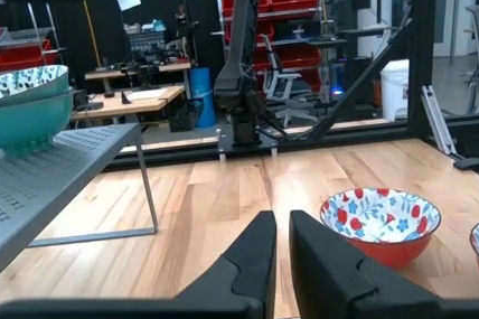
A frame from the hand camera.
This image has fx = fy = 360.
Relative to the teal bowl at (18, 128), which way is the red-flowered mini bowl at (386, 219) in the photo: right or left? right
After the gripper moves 6 inches in its pointing direction, are the fingertips beyond the point level with the teal bowl at (18, 128)? Reply YES or NO. NO
To reach the teal bowl at (18, 128), which vertical direction in the picture must the red-flowered mini bowl at (386, 219) travel? up
